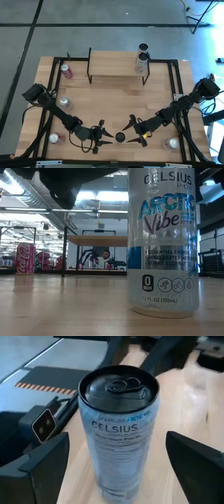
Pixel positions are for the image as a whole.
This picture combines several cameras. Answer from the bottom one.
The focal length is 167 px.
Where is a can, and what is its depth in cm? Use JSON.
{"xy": [117, 432], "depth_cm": 10.4}
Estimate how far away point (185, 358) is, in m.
0.182
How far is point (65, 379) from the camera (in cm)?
186.7
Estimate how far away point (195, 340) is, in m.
0.161
